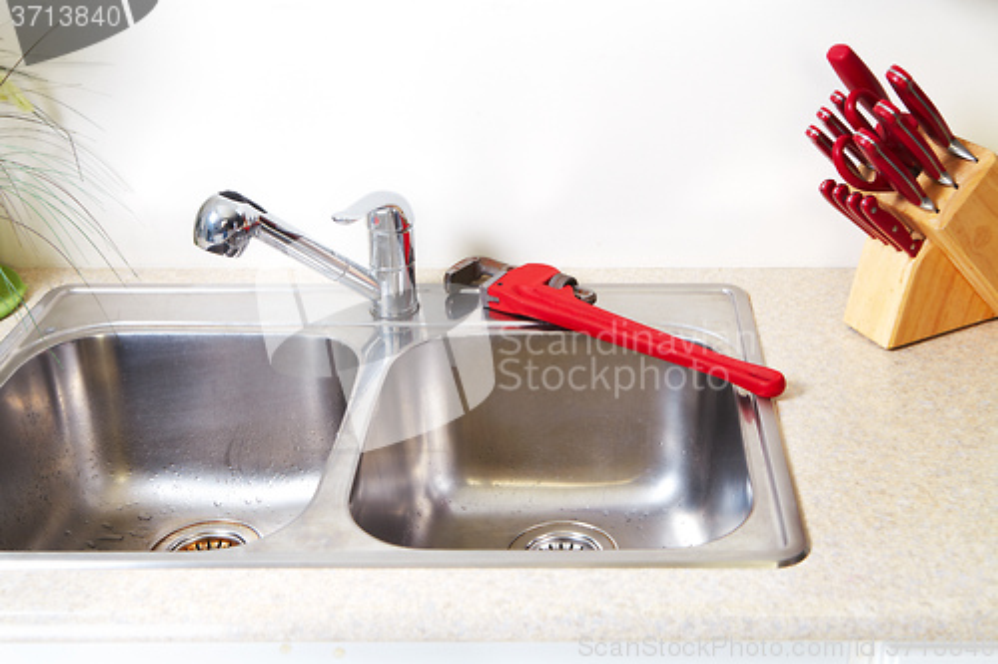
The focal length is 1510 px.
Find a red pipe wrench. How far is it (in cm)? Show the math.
Pixel: (595, 322)
Edge pixels: (448, 270), (783, 389)
Size in pixels = sqrt((783 - 448)^2 + (389 - 270)^2) = 356 px
Real size: about 33.6 cm
Depth = focal length * real size / size in pixels = 1510 * 33.6 / 356 = 142.5 cm
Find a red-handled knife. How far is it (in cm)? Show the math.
Pixel: (925, 112)
Edge pixels: (891, 68), (969, 160)
Size in pixels = sqrt((969 - 891)^2 + (160 - 68)^2) = 121 px
Real size: about 10.3 cm
Depth = focal length * real size / size in pixels = 1510 * 10.3 / 121 = 128.5 cm
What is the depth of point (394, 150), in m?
1.50
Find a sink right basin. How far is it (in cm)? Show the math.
Pixel: (551, 451)
Edge pixels: (368, 447), (743, 451)
Size in pixels = sqrt((743 - 368)^2 + (451 - 447)^2) = 375 px
Real size: about 36.0 cm
Depth = focal length * real size / size in pixels = 1510 * 36.0 / 375 = 145.0 cm
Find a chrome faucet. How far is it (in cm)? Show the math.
Pixel: (280, 236)
Edge pixels: (198, 216), (414, 266)
Size in pixels = sqrt((414 - 198)^2 + (266 - 216)^2) = 222 px
Real size: about 20.6 cm
Depth = focal length * real size / size in pixels = 1510 * 20.6 / 222 = 140.1 cm
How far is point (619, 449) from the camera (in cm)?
146.5
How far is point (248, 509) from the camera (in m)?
1.46
